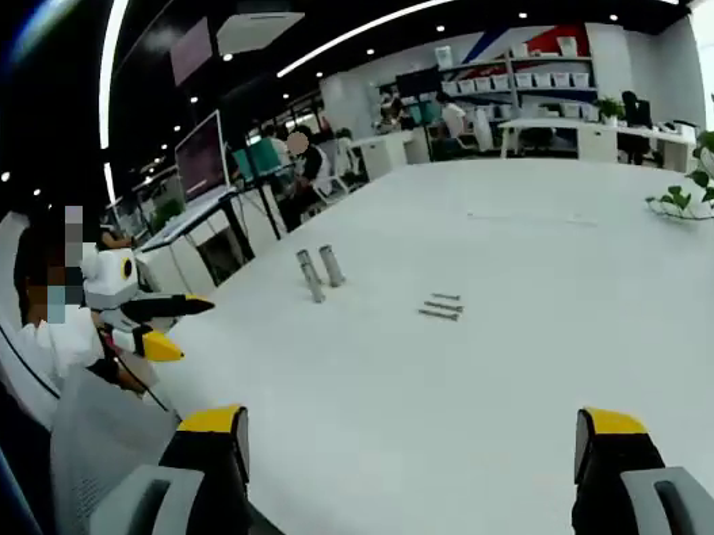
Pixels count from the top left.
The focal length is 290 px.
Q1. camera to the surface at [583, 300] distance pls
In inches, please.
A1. 10.0

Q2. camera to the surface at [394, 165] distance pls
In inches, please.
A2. 134.6

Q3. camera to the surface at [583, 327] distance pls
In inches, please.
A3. 8.9

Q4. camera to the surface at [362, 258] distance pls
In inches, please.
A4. 20.1

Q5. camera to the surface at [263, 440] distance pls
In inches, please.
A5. 9.5

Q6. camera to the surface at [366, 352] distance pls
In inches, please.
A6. 12.1

